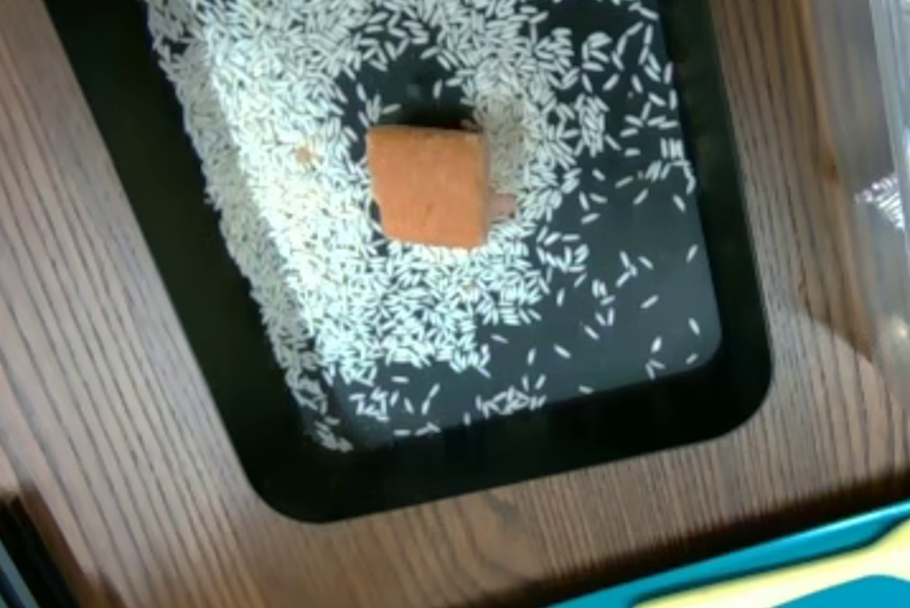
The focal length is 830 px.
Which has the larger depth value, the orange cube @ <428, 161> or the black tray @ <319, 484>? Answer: black tray
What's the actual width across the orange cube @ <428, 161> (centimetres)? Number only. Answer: 3.8
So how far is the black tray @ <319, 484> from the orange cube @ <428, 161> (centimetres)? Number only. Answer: 13.0
